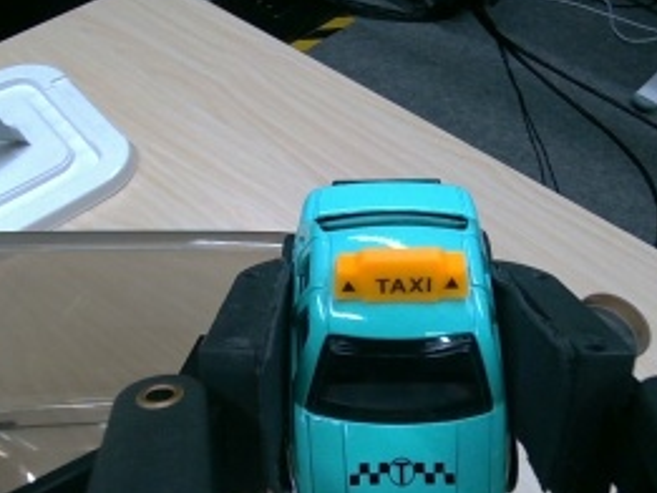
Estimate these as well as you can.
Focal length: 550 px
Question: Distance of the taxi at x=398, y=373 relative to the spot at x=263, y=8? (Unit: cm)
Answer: roughly 179.1 cm

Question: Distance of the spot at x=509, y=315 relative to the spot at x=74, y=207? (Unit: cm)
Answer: roughly 36.8 cm

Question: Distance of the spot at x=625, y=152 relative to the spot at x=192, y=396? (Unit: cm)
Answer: roughly 160.7 cm

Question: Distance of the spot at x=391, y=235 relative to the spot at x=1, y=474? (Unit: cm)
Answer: roughly 29.0 cm

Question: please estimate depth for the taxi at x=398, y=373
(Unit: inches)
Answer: 3.3 in, roughly.

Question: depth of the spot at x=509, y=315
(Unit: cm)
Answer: Looks like 8.7 cm.

